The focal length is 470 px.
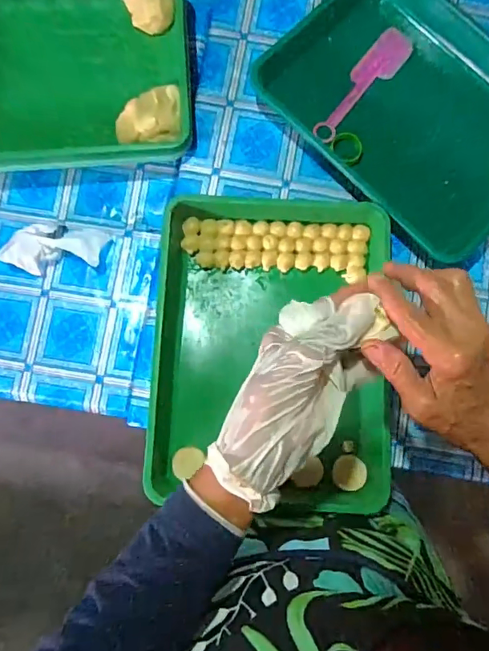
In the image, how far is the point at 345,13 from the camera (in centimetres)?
63.4

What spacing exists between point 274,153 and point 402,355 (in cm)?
38.4

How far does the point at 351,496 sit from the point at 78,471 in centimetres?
106.4

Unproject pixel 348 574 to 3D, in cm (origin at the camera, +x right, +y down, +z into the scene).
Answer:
(8.6, 20.6, 39.2)

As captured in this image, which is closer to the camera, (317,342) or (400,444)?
(317,342)

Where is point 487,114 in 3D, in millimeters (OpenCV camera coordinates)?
(334, -290, 630)

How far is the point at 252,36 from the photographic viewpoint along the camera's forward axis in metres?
0.645

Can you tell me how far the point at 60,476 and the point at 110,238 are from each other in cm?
96.8

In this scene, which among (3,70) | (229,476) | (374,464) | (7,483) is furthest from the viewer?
(7,483)

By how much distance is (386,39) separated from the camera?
631mm

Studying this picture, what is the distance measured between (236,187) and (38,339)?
13.09 inches

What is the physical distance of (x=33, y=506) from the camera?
4.375 ft

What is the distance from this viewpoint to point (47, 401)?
624mm

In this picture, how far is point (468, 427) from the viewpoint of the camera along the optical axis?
0.337 meters

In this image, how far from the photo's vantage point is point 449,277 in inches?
14.17

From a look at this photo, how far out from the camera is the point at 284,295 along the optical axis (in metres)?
0.604

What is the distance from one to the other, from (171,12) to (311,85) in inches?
8.51

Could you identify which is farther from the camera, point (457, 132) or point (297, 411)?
point (457, 132)

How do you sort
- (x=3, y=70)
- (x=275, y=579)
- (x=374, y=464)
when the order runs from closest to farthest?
(x=275, y=579) < (x=374, y=464) < (x=3, y=70)

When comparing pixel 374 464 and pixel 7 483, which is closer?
pixel 374 464

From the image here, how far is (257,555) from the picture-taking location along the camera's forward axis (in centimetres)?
42.3

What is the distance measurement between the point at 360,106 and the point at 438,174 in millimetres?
142

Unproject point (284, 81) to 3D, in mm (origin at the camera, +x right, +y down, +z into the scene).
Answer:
(56, -339, 641)
